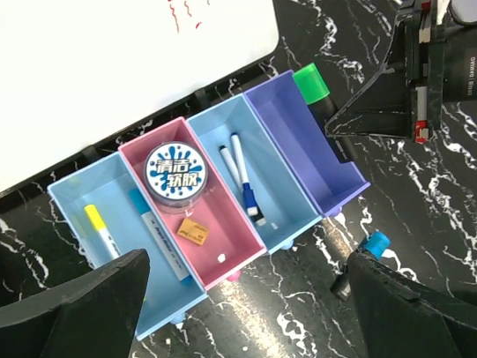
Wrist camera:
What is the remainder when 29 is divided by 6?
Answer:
Five
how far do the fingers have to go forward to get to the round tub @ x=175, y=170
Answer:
approximately 17.7 centimetres
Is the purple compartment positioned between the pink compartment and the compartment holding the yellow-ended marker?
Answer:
No, it is not.
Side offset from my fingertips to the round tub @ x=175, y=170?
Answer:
left by 7.8 centimetres
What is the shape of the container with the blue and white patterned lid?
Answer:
The container is round.
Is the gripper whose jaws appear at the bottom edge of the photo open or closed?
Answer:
It is open.
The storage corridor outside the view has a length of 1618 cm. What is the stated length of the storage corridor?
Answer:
The storage corridor is 1618 cm long.
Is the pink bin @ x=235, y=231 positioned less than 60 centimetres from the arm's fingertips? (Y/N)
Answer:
Y
